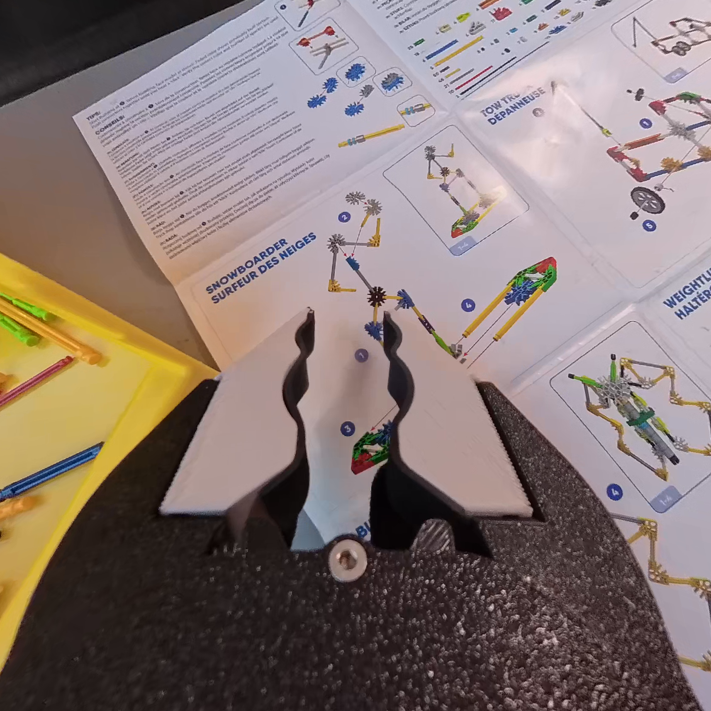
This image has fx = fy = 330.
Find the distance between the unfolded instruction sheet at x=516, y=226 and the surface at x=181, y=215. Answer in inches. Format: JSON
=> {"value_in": 7.3}
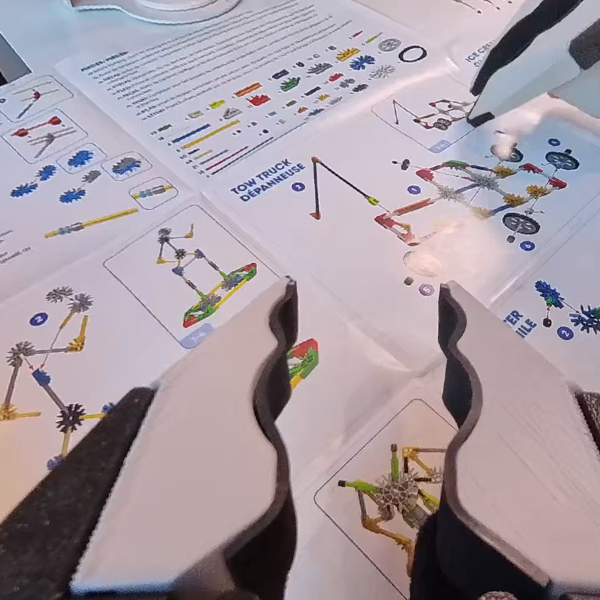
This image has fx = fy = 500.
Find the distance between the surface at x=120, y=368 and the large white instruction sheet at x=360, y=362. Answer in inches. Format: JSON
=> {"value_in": 3.7}
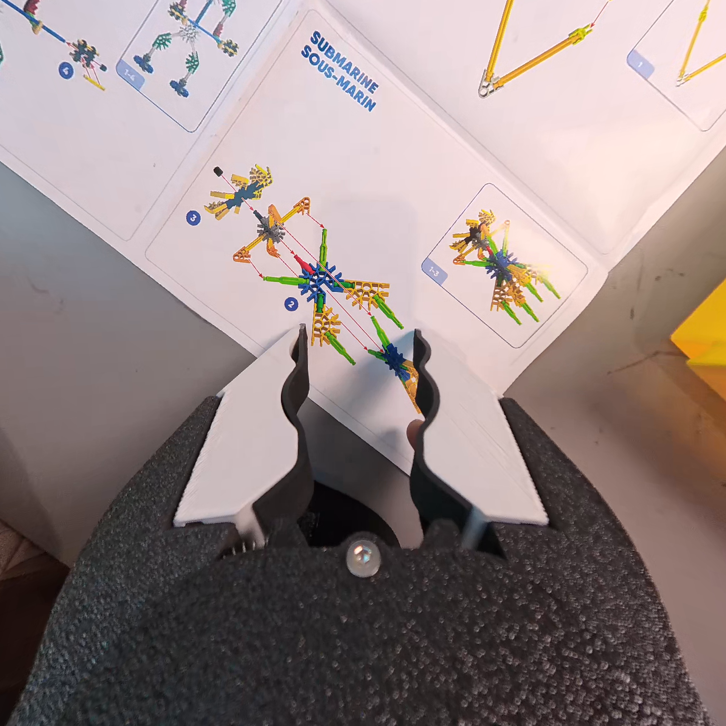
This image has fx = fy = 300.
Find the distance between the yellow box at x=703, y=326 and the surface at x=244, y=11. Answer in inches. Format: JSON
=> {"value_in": 10.0}
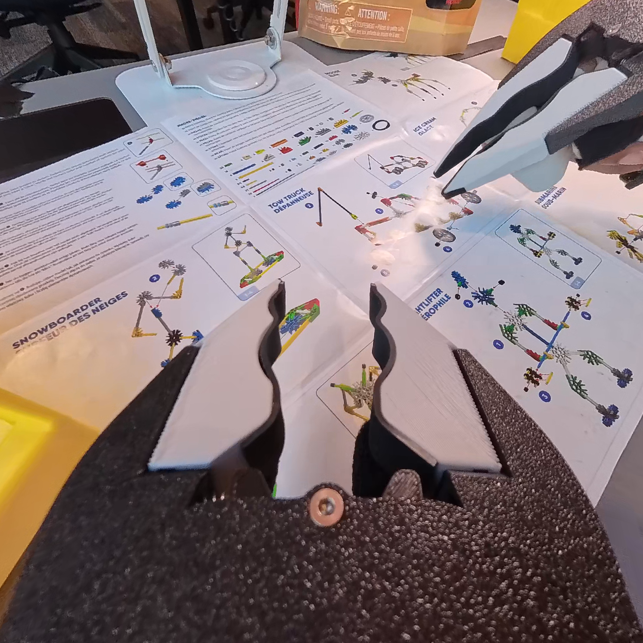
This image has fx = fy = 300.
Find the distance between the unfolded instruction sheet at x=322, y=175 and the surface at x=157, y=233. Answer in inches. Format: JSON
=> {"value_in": 5.7}
